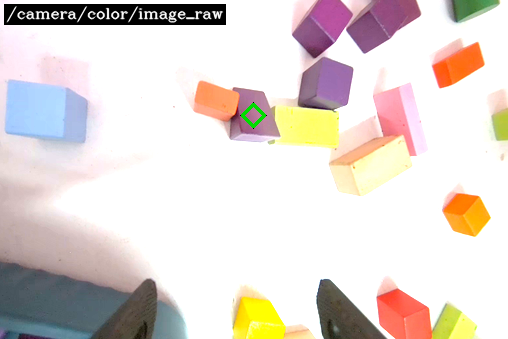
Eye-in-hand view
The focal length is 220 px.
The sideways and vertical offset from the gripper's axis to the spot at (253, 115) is 1 cm to the right and 5 cm up.
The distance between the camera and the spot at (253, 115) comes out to 16 cm.
